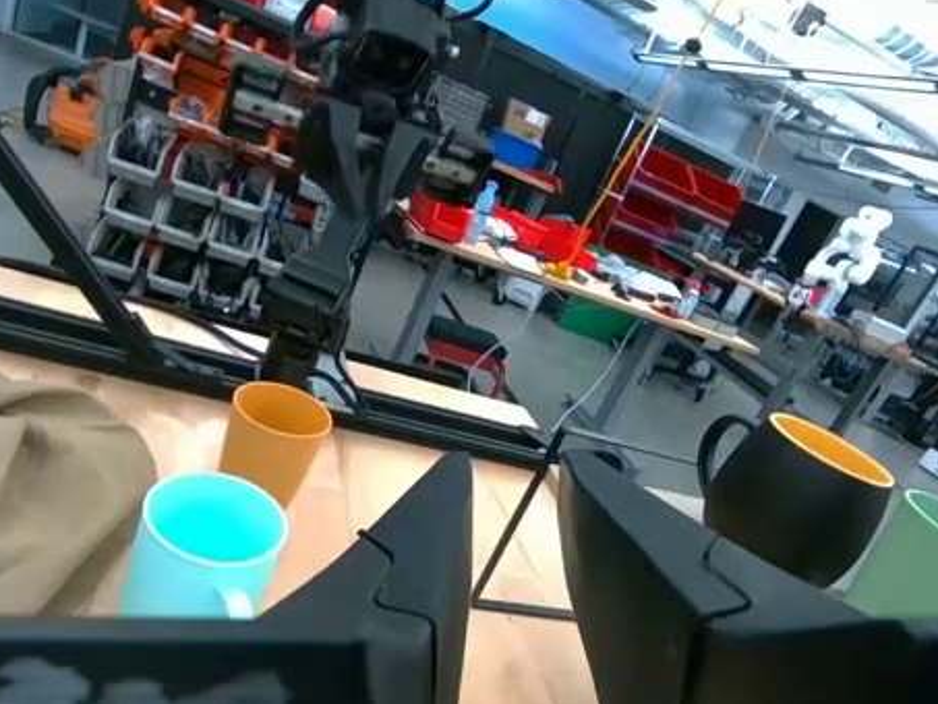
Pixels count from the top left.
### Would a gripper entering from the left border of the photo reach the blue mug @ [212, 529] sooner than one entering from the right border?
yes

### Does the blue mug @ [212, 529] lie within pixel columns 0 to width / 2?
yes

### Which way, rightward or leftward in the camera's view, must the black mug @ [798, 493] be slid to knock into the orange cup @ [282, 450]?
leftward

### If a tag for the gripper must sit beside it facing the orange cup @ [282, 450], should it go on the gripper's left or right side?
left

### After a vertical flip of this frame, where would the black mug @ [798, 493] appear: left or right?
right

